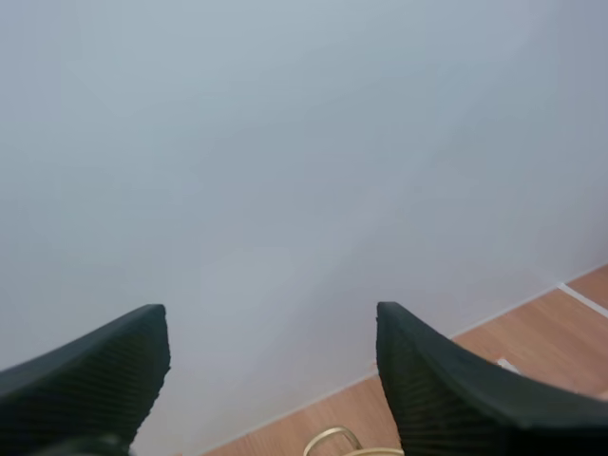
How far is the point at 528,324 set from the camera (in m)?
0.50

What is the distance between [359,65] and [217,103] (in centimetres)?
11.3

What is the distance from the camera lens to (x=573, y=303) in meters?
0.51

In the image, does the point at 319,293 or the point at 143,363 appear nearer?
the point at 143,363

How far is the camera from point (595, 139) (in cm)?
41.9

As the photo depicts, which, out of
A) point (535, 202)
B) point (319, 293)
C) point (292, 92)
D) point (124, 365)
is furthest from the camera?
point (535, 202)

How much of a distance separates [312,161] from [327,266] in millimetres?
112

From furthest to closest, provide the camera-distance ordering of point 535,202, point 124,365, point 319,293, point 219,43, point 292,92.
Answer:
point 535,202
point 319,293
point 292,92
point 219,43
point 124,365

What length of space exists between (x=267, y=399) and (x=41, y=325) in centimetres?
25.0

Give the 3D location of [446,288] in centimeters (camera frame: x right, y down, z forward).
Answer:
(16.5, 7.5, 45.1)

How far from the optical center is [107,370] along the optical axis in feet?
0.28

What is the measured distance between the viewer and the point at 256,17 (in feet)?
0.81

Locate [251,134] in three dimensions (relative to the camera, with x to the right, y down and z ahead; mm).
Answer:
(-45, -71, 282)

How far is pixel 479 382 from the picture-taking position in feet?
0.21

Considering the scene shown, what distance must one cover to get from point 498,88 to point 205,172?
27.5cm

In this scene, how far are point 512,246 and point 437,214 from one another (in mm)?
143

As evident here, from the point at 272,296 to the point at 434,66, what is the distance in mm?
254

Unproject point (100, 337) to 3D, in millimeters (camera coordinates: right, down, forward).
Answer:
(-50, 26, 86)

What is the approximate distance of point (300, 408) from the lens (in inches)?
18.19

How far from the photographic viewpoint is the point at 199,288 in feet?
1.08

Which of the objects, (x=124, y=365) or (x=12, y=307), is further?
(x=12, y=307)

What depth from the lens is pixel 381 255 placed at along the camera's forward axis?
387 millimetres

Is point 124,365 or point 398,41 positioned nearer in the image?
point 124,365
